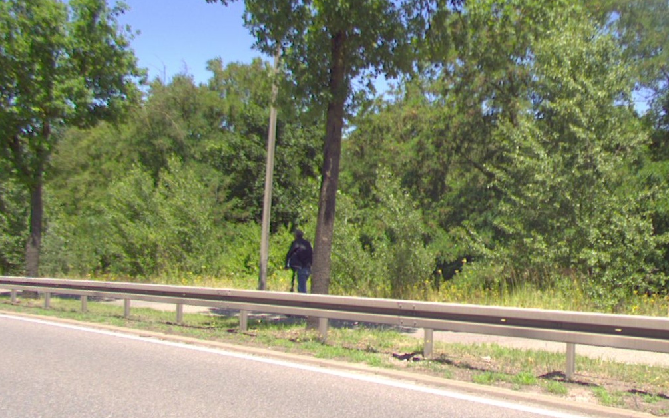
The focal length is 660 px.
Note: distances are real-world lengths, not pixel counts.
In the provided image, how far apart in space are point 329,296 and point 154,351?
267 cm

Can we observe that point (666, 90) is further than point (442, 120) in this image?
No

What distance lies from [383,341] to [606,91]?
8.42m

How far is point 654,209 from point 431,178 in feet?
40.3

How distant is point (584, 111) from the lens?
14.5 m

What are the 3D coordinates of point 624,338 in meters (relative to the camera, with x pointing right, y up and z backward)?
(2.63, -1.14, -5.69)

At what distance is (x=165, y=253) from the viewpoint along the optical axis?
2734 cm

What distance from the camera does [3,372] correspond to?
28.2ft

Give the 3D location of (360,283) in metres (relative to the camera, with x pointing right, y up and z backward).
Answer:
(0.84, -2.22, -20.32)

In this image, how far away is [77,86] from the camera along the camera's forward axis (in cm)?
1731

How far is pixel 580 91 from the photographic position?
580 inches

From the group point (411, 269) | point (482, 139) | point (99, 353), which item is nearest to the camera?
point (99, 353)

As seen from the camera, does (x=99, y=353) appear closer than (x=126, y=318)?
Yes

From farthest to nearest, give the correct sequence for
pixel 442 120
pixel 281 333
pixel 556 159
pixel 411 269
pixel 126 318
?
pixel 442 120, pixel 411 269, pixel 556 159, pixel 126 318, pixel 281 333

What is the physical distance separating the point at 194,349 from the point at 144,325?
2736 mm

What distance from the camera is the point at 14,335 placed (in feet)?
40.5

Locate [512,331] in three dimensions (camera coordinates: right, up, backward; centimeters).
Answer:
(184, -123, -663)

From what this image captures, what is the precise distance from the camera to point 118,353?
32.4 feet

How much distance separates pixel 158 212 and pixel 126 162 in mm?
9377

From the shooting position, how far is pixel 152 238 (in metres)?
30.1

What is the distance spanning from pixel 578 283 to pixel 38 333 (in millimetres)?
11142

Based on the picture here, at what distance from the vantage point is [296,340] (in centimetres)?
990
